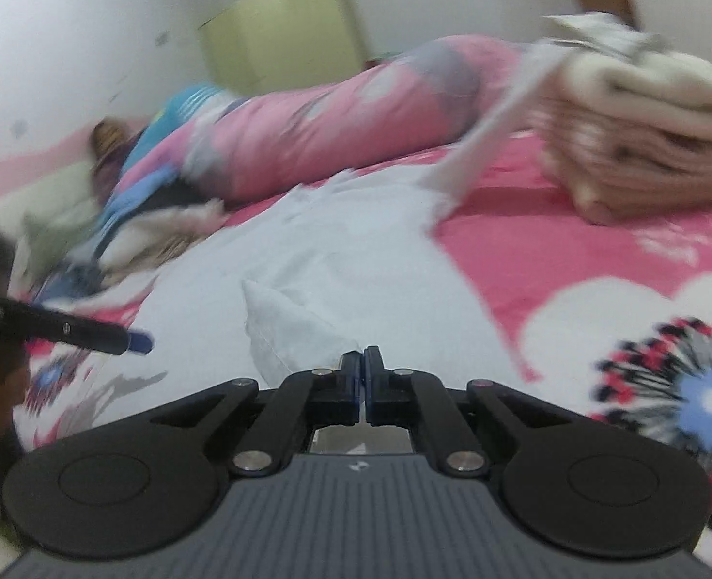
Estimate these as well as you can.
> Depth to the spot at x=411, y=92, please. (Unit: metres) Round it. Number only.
0.69
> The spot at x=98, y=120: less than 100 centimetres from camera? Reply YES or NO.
NO.
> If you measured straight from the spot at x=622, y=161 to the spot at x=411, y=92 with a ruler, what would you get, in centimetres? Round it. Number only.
58
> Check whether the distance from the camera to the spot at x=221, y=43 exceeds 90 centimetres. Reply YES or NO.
YES.
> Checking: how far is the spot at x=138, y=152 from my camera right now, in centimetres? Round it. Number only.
99
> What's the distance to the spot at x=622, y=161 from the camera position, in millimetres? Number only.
219
